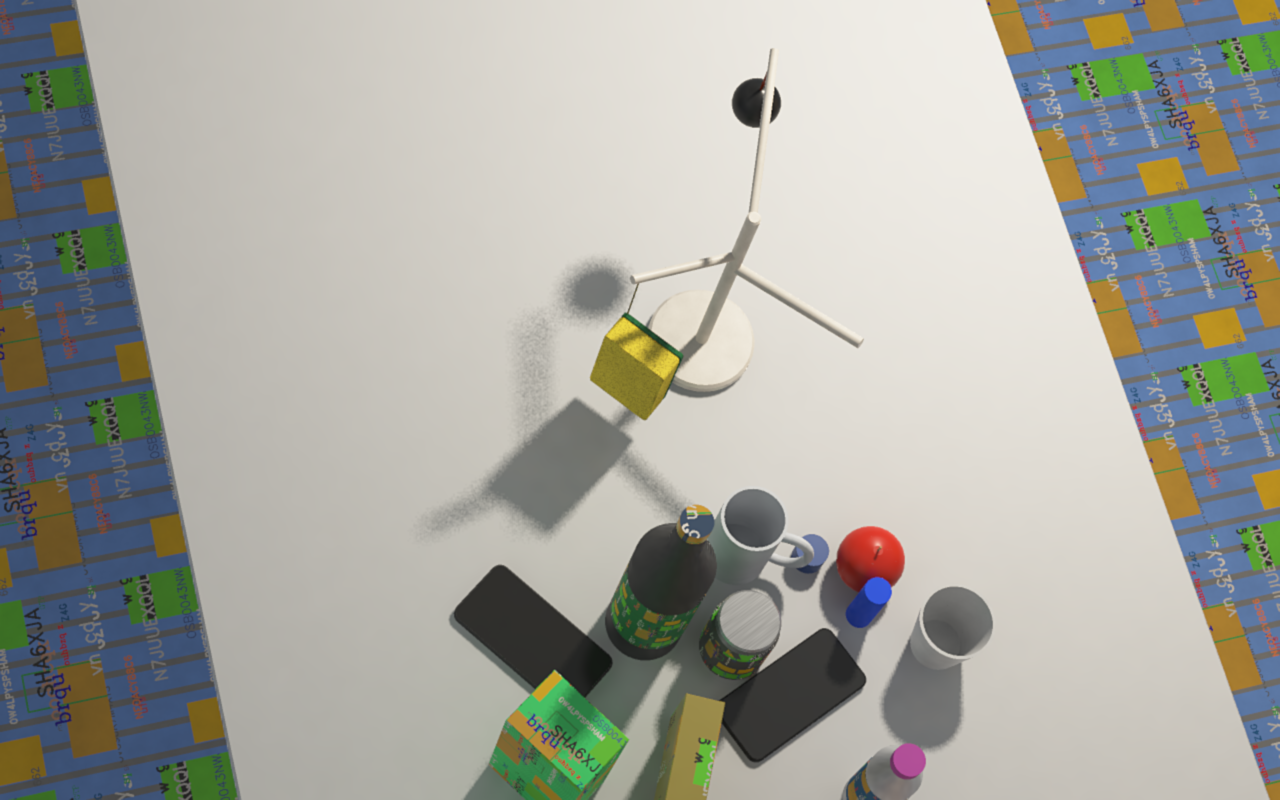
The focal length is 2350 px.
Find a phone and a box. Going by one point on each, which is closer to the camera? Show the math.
Phone: at (791, 694), depth ≈ 226.1 cm
Box: at (556, 745), depth ≈ 204.4 cm
Compare the depths: 204.4 < 226.1
Answer: box
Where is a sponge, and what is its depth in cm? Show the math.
Location: (635, 366)
Edges: (602, 341), (667, 390)
Size in pixels = √((667 − 602)² + (390 − 341)²) = 81 px
Actual size ≈ 7.8 cm
Distance from the camera = focal length × actual size / size in pixels = 2350 × 7.8 / 81 = 226.3 cm
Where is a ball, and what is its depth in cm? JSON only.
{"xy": [753, 103], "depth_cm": 222.4}
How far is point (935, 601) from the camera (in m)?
2.274
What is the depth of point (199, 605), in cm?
221.7
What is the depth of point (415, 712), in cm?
220.8
